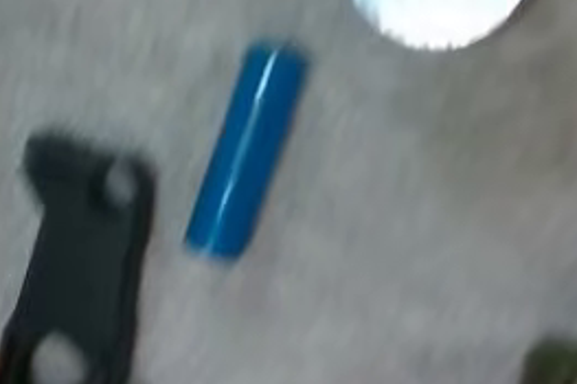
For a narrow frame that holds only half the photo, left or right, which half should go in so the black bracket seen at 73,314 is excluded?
right
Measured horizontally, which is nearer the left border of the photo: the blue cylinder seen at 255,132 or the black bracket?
the black bracket
